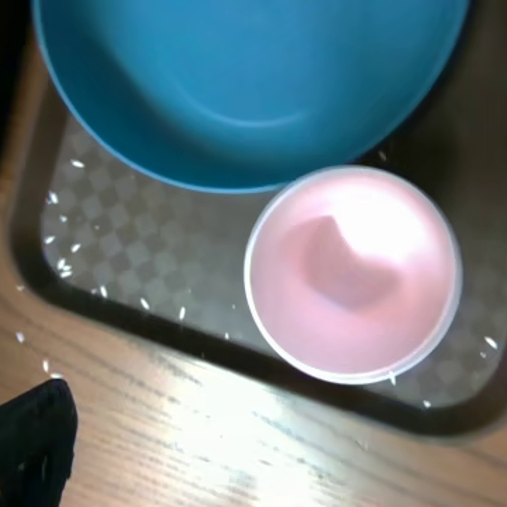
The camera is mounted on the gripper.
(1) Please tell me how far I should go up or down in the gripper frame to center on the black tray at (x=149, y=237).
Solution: Down: 3.1 centimetres.
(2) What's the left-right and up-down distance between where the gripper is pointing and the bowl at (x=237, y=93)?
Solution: Left: 3.1 centimetres, then up: 4.6 centimetres.
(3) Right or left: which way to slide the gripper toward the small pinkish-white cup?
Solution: Right.
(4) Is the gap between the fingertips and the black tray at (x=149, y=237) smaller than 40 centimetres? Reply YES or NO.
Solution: YES.
